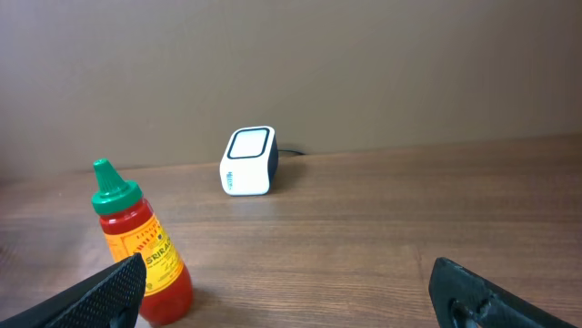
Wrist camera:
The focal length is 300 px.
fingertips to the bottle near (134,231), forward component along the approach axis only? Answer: Around 5.6in to go.
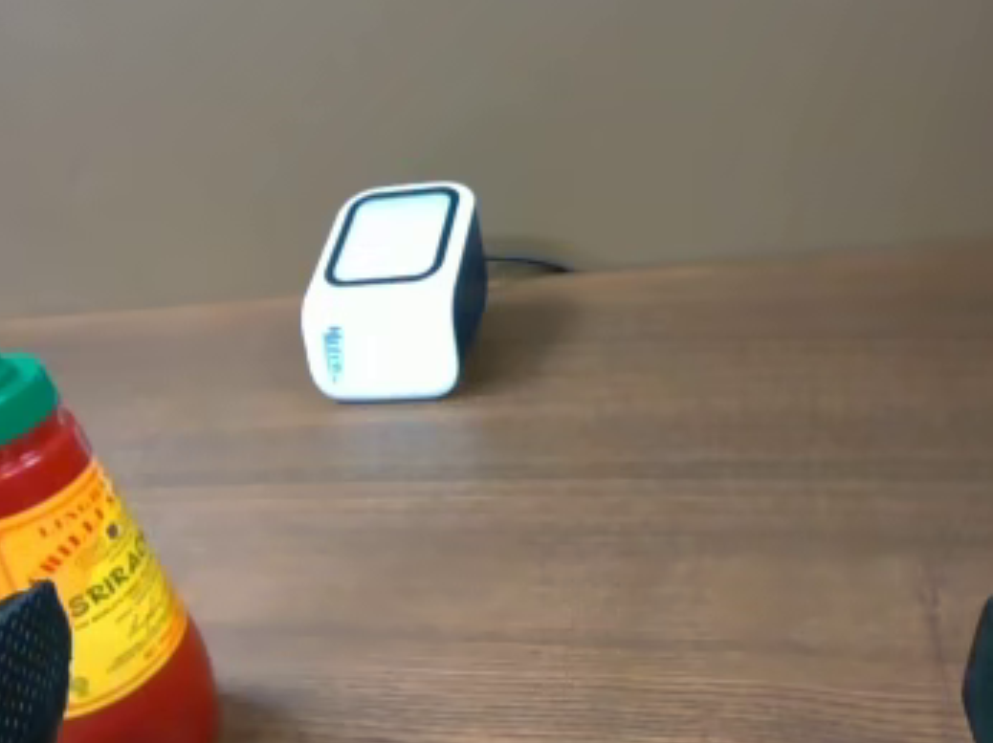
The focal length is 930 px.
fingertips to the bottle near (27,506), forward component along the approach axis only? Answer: Around 5.6in to go.
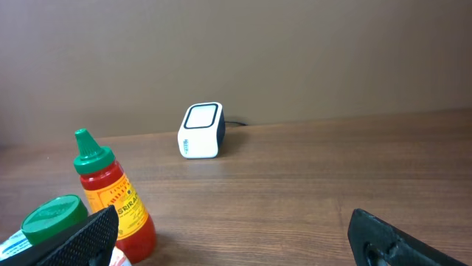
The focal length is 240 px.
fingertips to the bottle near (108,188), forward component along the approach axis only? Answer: Around 5.6in to go.
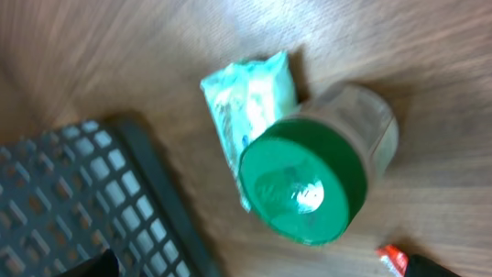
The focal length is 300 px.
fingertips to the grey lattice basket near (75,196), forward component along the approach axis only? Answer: Around 7.7in to go.
